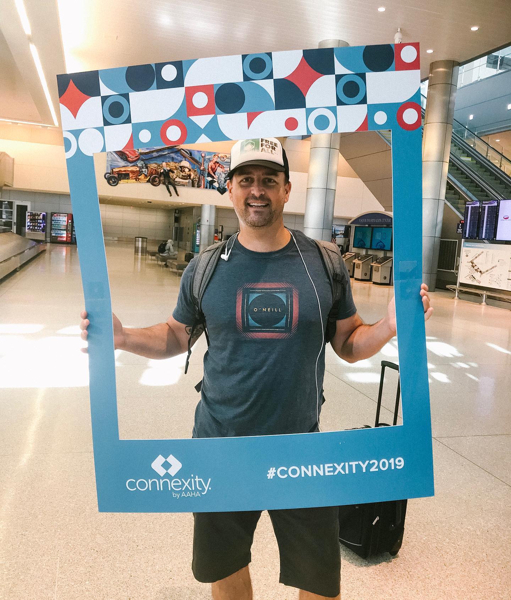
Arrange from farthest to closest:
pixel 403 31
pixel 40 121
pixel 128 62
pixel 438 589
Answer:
pixel 40 121
pixel 128 62
pixel 403 31
pixel 438 589

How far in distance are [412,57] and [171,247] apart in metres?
20.2

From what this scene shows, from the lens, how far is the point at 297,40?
13.7 metres

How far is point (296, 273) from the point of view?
4.96 feet

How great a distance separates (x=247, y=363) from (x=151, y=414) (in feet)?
8.50

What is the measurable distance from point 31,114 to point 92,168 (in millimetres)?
22668

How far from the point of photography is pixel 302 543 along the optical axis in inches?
61.7

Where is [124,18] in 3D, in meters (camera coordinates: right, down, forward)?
(-3.47, -7.45, 12.78)

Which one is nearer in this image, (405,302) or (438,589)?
(405,302)

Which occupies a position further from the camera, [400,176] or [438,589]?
[438,589]

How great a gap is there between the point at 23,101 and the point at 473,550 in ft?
68.1

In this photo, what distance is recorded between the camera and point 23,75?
47.6 ft

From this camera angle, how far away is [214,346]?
62.6 inches

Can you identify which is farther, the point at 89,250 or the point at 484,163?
the point at 484,163

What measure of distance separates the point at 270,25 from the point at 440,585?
13625 millimetres

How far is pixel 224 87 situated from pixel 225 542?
1.41 m

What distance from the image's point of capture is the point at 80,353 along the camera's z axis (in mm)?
6012

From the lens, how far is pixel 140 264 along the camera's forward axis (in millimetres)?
8664

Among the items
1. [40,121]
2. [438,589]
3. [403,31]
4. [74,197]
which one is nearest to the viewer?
[74,197]

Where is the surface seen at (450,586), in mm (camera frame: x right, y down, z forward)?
(963, 1417, 2389)

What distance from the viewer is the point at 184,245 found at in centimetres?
3106

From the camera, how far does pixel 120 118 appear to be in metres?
1.33

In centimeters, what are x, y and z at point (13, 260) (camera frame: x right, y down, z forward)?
(-678, -112, 1354)
